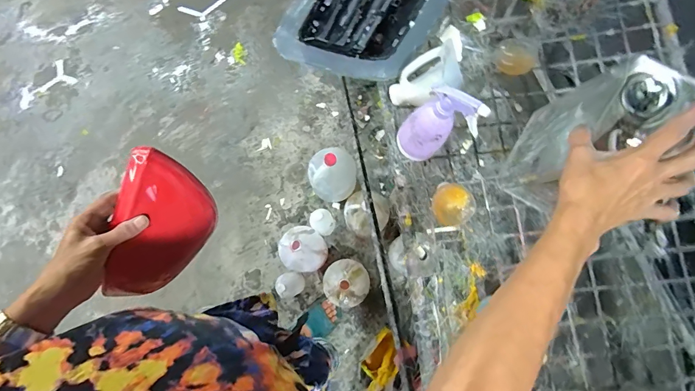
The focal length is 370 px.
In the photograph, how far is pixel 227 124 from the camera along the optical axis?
1.515 metres

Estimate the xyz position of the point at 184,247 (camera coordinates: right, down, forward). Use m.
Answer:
(-0.240, 0.076, 0.552)

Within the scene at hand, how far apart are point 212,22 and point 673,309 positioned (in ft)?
5.743

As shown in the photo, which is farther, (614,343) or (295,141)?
(295,141)

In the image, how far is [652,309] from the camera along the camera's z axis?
26.35 inches

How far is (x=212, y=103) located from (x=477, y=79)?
3.682ft

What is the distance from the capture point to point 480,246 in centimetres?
70.0

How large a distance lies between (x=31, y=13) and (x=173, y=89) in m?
0.739

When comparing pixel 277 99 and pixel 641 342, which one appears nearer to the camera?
pixel 641 342

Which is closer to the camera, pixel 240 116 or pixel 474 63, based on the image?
pixel 474 63

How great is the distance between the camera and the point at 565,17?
73.7 cm

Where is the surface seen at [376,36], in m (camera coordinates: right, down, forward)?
(0.057, -0.314, 0.735)

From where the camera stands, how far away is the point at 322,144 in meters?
1.487

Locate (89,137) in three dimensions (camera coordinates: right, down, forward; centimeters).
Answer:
(-102.7, -23.1, 149.0)

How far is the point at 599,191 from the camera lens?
366 millimetres

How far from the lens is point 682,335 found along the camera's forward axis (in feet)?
2.184

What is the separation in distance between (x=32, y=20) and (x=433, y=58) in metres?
1.815

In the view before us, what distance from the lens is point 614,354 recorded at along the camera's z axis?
0.660 meters

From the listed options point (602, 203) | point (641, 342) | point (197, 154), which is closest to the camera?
point (602, 203)

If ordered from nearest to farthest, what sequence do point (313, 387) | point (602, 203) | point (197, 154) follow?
point (602, 203) → point (313, 387) → point (197, 154)

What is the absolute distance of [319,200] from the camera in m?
1.418

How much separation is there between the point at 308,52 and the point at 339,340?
3.313ft

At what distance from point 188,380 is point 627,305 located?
2.428 feet
